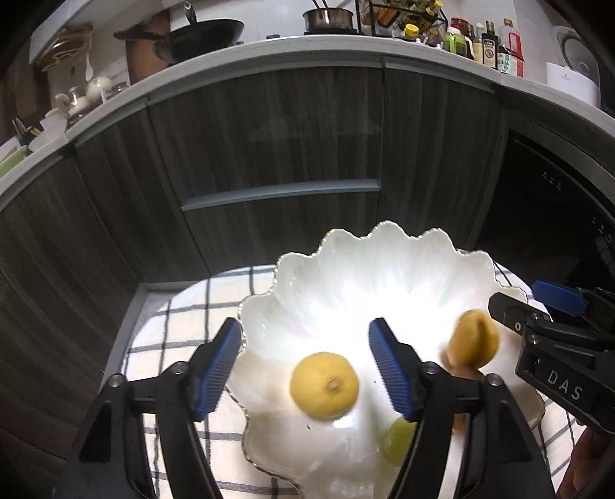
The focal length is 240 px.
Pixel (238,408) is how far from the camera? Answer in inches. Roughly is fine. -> roughly 7 inches
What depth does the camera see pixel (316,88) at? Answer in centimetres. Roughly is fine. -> roughly 44 centimetres
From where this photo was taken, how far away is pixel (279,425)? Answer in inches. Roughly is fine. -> roughly 6 inches
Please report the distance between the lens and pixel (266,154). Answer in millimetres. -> roughly 555 millimetres
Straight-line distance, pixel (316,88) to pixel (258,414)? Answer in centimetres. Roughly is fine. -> roughly 59 centimetres
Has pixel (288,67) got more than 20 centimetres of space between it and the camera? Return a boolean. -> true
